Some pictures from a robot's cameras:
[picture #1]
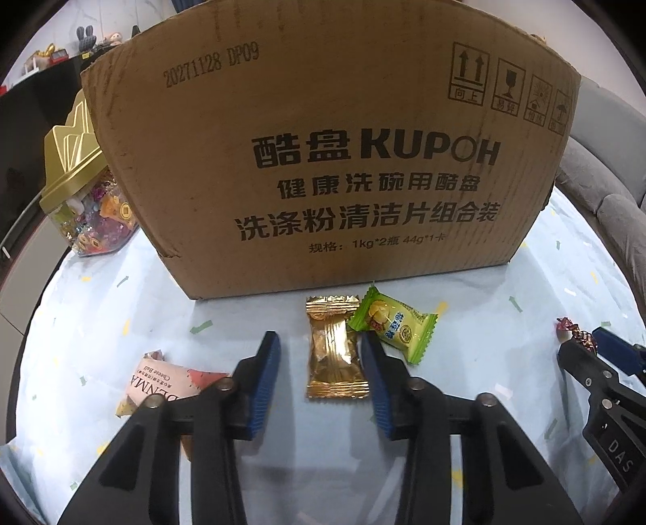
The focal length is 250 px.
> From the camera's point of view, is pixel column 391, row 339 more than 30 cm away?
No
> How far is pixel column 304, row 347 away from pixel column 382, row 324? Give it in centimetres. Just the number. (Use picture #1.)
4.2
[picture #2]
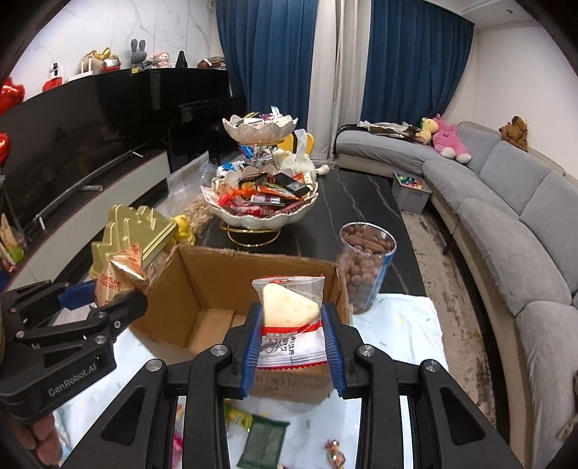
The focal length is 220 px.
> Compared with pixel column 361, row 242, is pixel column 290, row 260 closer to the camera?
Yes
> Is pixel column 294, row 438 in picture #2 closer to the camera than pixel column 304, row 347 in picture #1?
No
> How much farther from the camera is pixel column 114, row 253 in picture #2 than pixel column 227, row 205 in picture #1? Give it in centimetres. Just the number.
20.1
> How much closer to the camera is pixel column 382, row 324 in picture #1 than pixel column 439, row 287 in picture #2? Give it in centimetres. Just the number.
83.7
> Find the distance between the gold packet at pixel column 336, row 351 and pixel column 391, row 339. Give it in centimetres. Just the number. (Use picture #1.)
2.8
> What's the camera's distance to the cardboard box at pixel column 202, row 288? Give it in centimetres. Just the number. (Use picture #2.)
34.1
